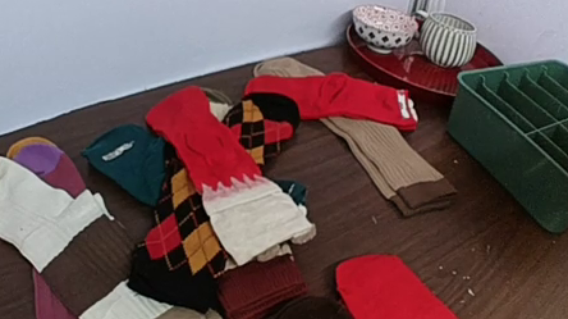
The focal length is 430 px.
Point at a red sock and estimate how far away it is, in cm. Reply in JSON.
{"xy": [337, 94], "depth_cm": 55.1}
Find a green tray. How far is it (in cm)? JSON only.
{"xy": [553, 144], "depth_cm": 43.8}
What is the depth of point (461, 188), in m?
0.467
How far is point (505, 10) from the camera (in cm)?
66.8
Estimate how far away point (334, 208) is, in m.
0.438
